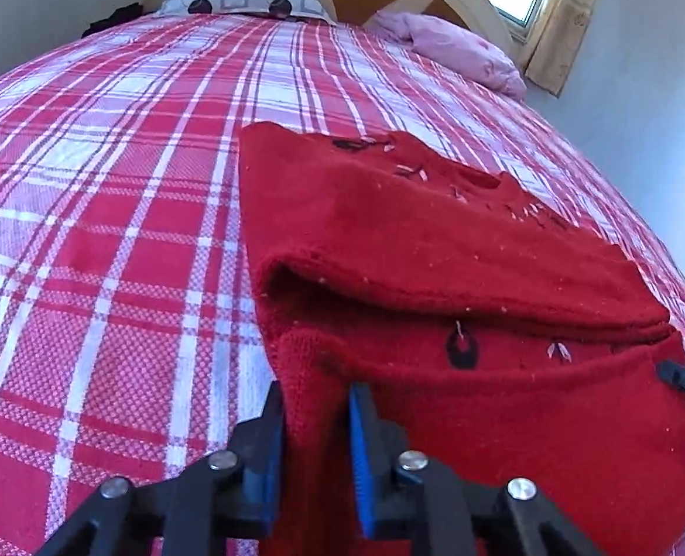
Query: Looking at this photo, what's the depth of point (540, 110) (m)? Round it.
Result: The depth is 1.61 m.
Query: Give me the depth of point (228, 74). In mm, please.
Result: That's 373 mm.
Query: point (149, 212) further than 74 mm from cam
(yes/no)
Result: Yes.
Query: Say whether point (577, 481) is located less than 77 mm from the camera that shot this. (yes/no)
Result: No.
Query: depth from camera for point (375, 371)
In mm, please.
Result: Around 137 mm.
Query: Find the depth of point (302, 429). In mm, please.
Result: It's roughly 105 mm from the lens.
